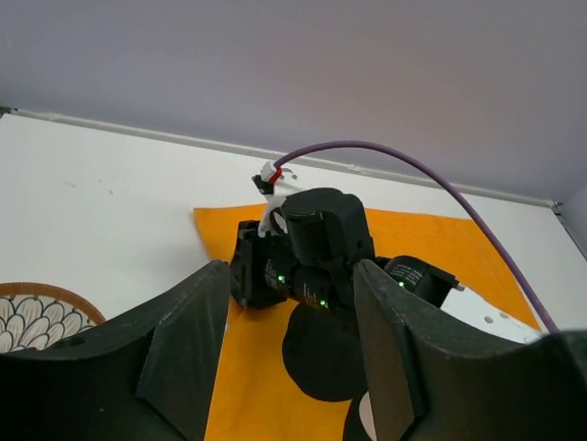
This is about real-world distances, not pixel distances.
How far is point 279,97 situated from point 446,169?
0.391 metres

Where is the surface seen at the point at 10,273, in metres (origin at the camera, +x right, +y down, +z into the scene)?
(-0.325, 0.061, 0.464)

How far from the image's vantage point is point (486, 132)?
760 millimetres

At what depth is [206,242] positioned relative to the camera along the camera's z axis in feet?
1.865

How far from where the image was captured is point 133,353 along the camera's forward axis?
71mm

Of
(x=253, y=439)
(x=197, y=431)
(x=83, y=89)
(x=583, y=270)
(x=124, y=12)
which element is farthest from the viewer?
(x=583, y=270)

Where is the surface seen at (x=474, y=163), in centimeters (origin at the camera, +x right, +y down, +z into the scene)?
(38.0, -12.0, 82.0)

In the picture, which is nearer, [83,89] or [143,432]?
[143,432]

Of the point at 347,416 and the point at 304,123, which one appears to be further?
the point at 304,123

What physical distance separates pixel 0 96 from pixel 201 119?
0.315 metres

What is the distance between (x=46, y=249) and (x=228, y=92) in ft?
1.176

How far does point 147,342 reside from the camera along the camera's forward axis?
0.077 meters

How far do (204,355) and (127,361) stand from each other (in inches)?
1.95

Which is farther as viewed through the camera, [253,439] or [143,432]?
[253,439]

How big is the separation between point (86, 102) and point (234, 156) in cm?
25.4

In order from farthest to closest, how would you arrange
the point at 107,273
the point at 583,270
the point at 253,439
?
the point at 583,270
the point at 107,273
the point at 253,439

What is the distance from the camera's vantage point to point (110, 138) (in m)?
0.661

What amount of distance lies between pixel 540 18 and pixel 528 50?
0.168 ft

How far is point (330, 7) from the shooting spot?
570 millimetres

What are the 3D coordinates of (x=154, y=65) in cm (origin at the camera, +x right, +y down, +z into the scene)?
(-21.6, -24.0, 62.3)

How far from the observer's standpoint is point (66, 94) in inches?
25.65

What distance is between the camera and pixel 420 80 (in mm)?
666

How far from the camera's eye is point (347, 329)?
1.158 feet
